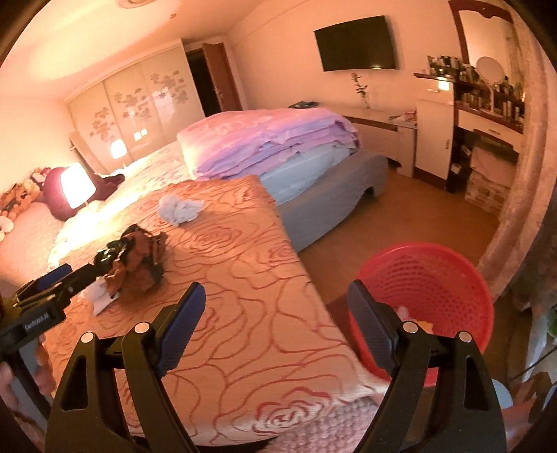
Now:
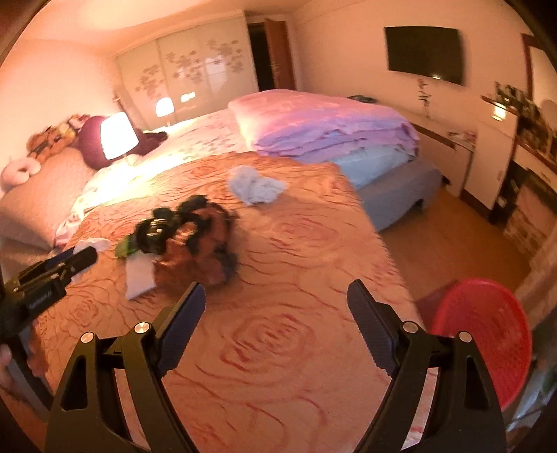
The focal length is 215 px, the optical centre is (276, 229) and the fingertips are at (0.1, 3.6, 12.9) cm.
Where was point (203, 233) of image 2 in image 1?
[130, 250]
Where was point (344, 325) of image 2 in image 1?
[241, 303]
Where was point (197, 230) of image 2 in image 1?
[126, 248]
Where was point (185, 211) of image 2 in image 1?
[122, 237]
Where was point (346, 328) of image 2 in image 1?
[243, 305]
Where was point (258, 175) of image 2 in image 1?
[179, 200]
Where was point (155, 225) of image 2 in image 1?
[107, 253]
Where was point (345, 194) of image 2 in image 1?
[253, 199]
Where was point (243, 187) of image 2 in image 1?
[169, 212]
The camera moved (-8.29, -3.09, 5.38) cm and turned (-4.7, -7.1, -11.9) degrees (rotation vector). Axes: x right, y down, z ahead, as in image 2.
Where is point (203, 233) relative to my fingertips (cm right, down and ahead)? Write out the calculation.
Match in image 1: (130, 250)
Lens distortion: too large to triangulate
Estimated depth ≈ 18.0 cm
Right of the camera ≈ -6.3 cm
Down from the camera ≈ 0.4 cm
Offset = (right, down, depth) − fingertips = (-6.3, 0.4, 18.0) − (0.1, 3.6, 12.9) = (-6.4, -3.2, 5.1) cm
Is that point where the fingertips would close? no
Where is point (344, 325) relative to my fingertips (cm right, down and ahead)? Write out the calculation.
Match in image 1: (241, 303)
Lens distortion: too large to triangulate
Estimated depth ≈ 16.7 cm
Right of the camera ≈ 5.9 cm
Down from the camera ≈ 8.4 cm
Offset = (right, down, depth) − fingertips = (5.9, 8.4, 16.7) − (0.1, 3.6, 12.9) = (5.8, 4.8, 3.8) cm
Is that point where the fingertips would close? no
